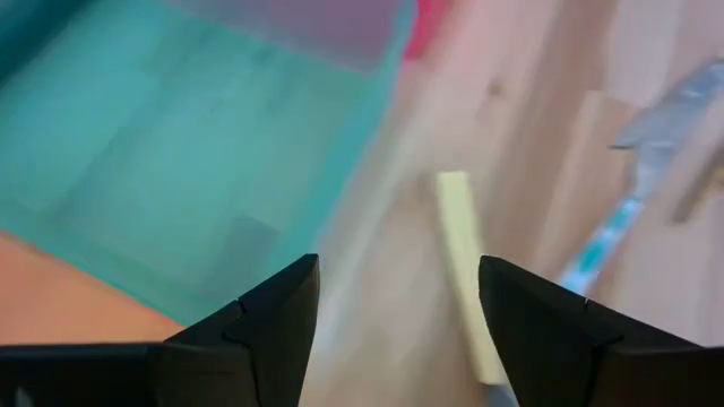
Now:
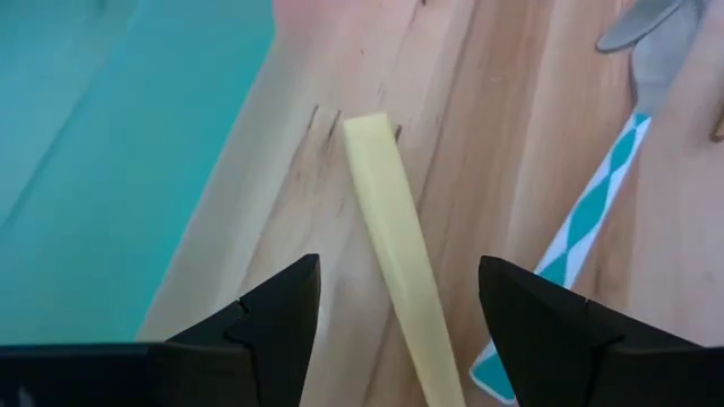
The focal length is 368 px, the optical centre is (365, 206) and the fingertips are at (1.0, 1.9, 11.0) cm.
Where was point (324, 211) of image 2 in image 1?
[409, 239]
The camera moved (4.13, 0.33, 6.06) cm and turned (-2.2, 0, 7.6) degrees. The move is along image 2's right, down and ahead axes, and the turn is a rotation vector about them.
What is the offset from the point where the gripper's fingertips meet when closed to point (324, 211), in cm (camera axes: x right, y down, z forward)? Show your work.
Match in image 1: (409, 239)
Lens distortion: small
With the camera's turn undone = (409, 239) rotated by (2.2, 0, -7.6) degrees = (412, 219)
Shift in x = 412 - 324 = 88 px
Pixels from centre = 412 - 365 = 47 px
Depth = (focal length * move right - pixels from centre * move ahead) / shift = (368 * 4.13 - 47 * 6.06) / 88 = (1519.84 - 284.82) / 88 = 1235.02 / 88 = 14.0 cm
Right of the camera = (x - centre x) * depth / focal length = (324 - 365) * 14.0 / 368 = -1.6 cm
Down from the camera = (y - centre y) * depth / focal length = (211 - 206) * 14.0 / 368 = 0.2 cm
From the fingertips = (right, down, depth) - fingertips = (-1.6, 0.2, 14.0) - (1.0, 1.9, 11.0) = (-2.6, -1.7, 3.0) cm
Between the fingers? no
